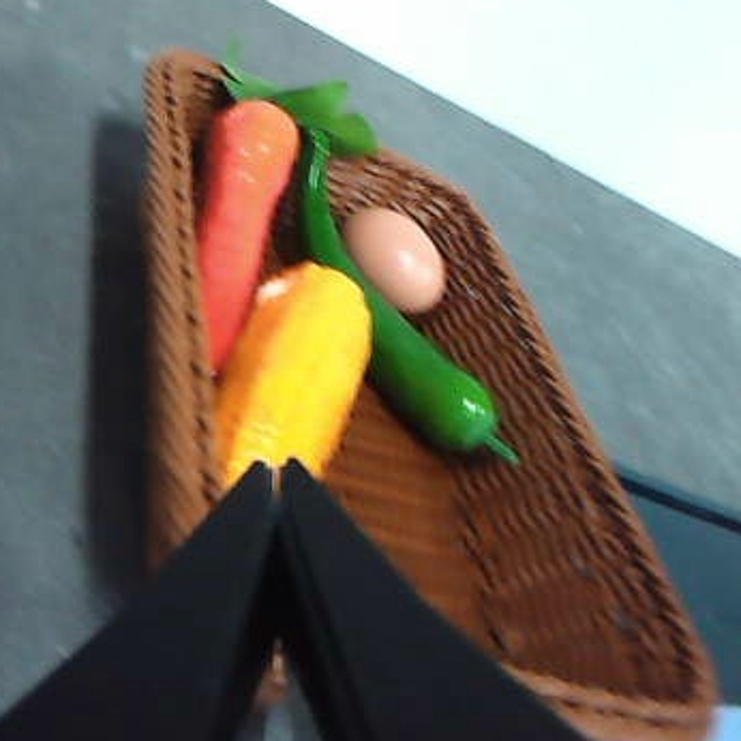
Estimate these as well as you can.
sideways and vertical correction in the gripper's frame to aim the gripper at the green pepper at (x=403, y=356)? right by 0.052m, down by 0.114m
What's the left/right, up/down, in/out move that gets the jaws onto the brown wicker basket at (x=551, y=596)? right by 0.098m, down by 0.170m, forward by 0.183m
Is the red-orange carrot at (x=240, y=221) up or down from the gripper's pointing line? down
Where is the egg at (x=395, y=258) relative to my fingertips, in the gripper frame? right by 0.054m, down by 0.092m, forward by 0.324m
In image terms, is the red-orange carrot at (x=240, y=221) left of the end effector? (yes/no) yes
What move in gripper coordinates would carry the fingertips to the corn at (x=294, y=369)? right by 0.005m, down by 0.077m, forward by 0.181m
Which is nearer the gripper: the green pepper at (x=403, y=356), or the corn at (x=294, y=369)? the corn
